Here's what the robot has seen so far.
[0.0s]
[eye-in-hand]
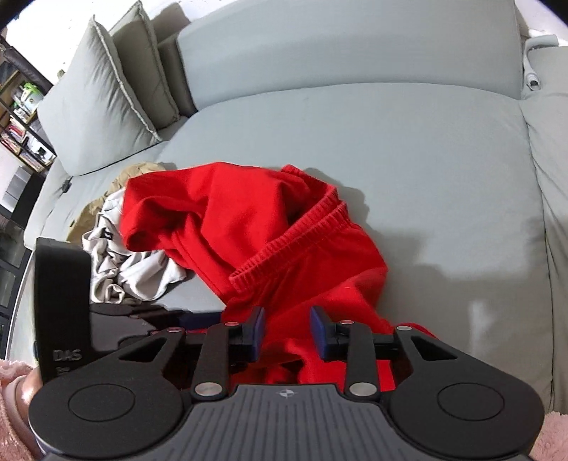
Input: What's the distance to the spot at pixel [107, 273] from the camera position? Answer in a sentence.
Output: The z-distance from the camera to the spot at pixel [107, 273] is 33.3 centimetres.
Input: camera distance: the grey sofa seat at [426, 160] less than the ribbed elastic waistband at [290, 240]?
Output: no
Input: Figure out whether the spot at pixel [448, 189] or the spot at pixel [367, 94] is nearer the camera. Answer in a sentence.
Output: Between the spot at pixel [367, 94] and the spot at pixel [448, 189], the one closer to the camera is the spot at pixel [448, 189].
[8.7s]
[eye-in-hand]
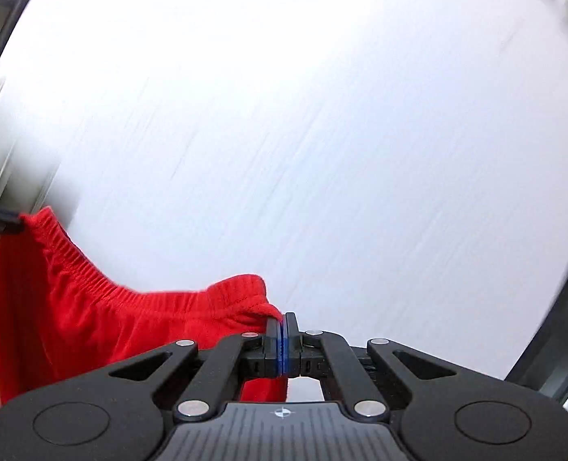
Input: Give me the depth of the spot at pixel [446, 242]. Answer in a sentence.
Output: The spot at pixel [446, 242] has a depth from the camera of 53.5 centimetres.
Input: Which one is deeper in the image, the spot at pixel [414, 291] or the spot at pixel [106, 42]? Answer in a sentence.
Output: Of the pair the spot at pixel [106, 42] and the spot at pixel [414, 291], the one farther out is the spot at pixel [106, 42].
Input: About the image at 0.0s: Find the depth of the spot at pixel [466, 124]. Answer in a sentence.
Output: From the lens, the spot at pixel [466, 124] is about 31.4 centimetres away.
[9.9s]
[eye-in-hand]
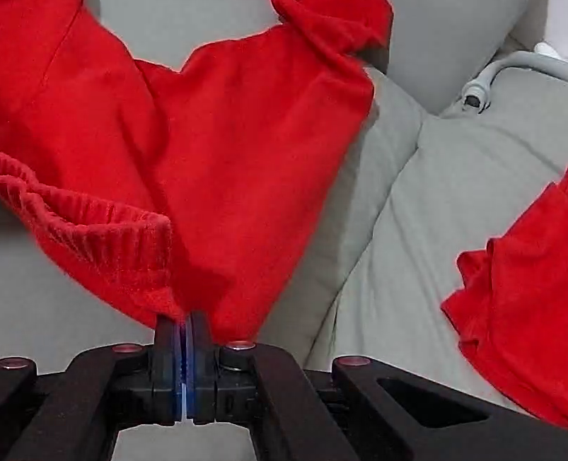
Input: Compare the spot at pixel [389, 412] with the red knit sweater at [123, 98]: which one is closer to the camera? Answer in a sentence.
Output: Between the spot at pixel [389, 412] and the red knit sweater at [123, 98], the one that comes first in depth is the spot at pixel [389, 412].
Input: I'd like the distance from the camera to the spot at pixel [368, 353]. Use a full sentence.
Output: The distance from the camera to the spot at pixel [368, 353] comes out to 36.6 centimetres.
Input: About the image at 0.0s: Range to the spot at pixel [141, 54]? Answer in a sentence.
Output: Along the camera's viewing axis, the spot at pixel [141, 54] is 52.3 centimetres out.
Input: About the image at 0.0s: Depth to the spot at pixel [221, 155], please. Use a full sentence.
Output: The distance from the camera to the spot at pixel [221, 155] comes out to 48.5 centimetres.
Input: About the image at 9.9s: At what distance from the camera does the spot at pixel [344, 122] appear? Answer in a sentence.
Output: The range from the camera to the spot at pixel [344, 122] is 49.3 centimetres.
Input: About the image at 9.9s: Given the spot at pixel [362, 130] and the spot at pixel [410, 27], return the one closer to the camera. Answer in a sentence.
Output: Of the two, the spot at pixel [362, 130] and the spot at pixel [410, 27], the one nearest the camera is the spot at pixel [362, 130].
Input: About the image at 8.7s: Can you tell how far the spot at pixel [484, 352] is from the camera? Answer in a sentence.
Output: The camera is separated from the spot at pixel [484, 352] by 53.0 centimetres.
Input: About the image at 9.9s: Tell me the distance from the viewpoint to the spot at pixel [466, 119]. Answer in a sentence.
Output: In camera coordinates, the spot at pixel [466, 119] has a depth of 57.0 centimetres.
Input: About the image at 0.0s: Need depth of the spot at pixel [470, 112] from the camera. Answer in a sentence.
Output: Along the camera's viewing axis, the spot at pixel [470, 112] is 32.1 centimetres out.
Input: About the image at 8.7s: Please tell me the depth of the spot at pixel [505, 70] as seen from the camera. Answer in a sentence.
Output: Seen from the camera, the spot at pixel [505, 70] lies at a depth of 48.9 centimetres.
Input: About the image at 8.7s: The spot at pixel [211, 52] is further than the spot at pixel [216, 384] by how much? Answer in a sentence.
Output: The range offset of the spot at pixel [211, 52] beyond the spot at pixel [216, 384] is 54.8 centimetres.
